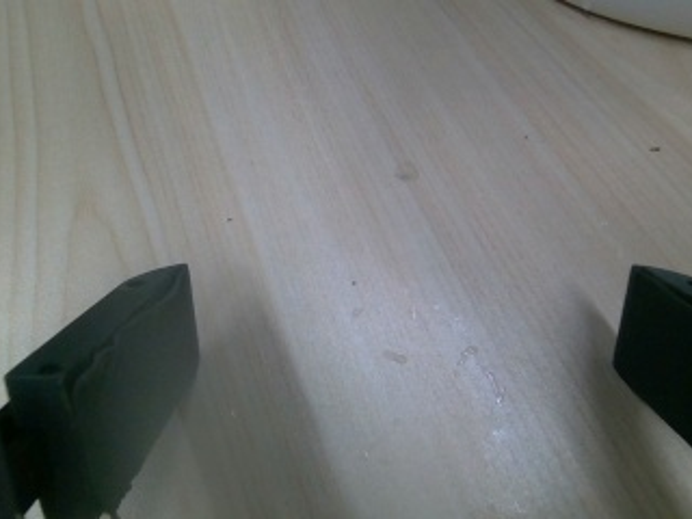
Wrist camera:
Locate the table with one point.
<338, 163>
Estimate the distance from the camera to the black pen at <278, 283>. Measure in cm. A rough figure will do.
There isn't a black pen in this view.
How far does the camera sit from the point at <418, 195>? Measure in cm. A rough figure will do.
About 12 cm.
